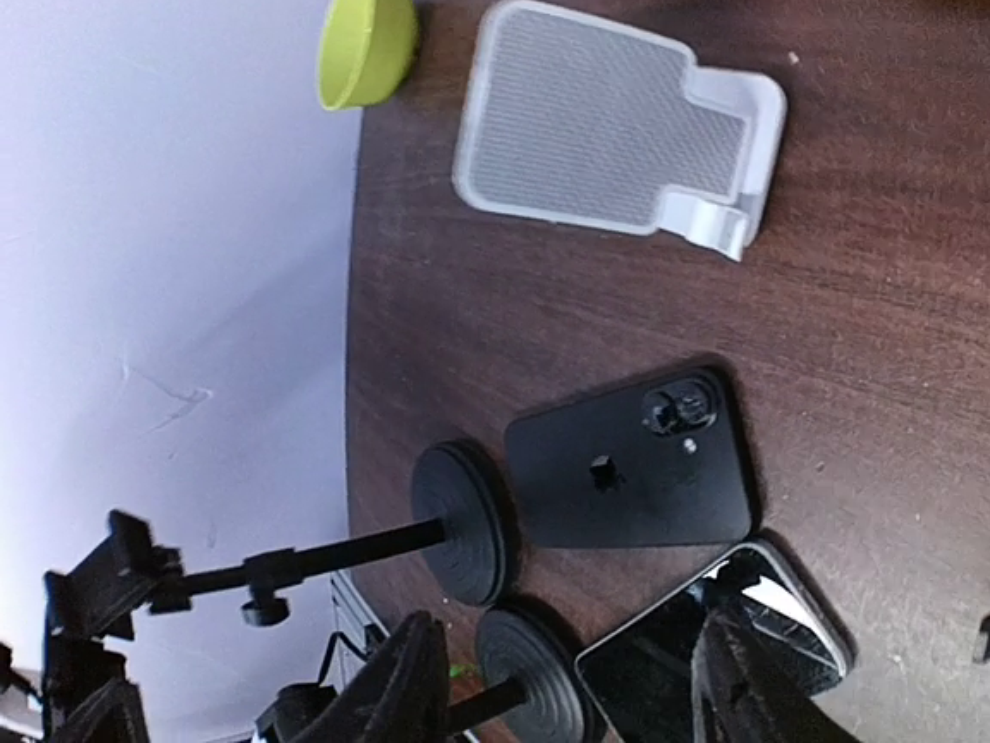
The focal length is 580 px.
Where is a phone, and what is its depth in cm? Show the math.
Location: (636, 466)
Endpoints: (612, 390), (647, 546)
Apparent span = √((647 - 612)² + (546 - 390)²) = 160 px
True span ≈ 7.3 cm
Distance = focal length × true span / apparent span = 580 × 7.3 / 160 = 26.5 cm
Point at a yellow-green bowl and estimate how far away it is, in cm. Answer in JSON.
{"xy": [368, 38], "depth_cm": 34.5}
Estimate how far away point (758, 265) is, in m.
0.20
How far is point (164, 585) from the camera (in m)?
0.23
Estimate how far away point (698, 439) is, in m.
0.22
